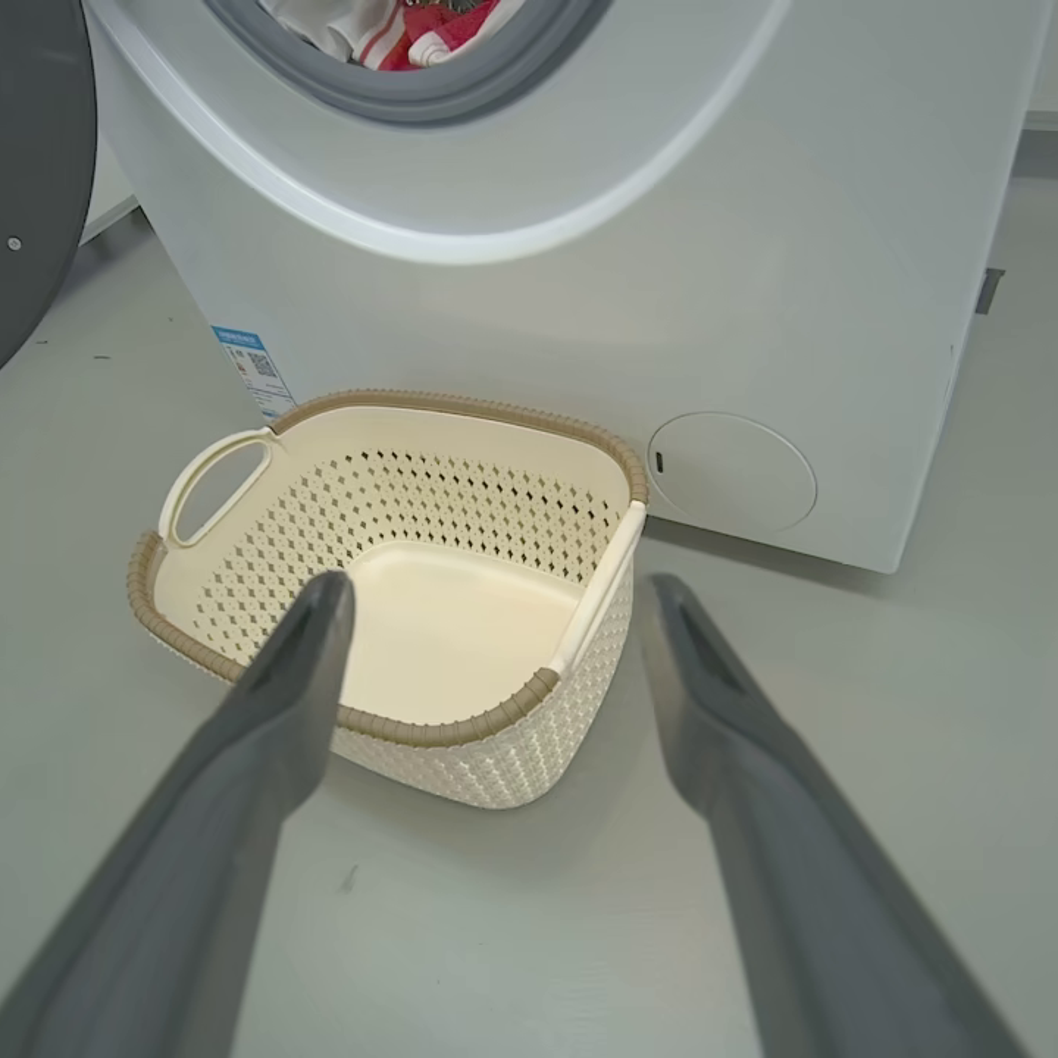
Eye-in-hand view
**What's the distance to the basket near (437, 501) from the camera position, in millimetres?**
That's 532 millimetres.

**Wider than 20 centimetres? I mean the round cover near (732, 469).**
no

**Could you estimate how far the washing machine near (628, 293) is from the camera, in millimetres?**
About 380 millimetres.

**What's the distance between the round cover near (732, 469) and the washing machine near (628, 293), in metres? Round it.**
0.13 metres

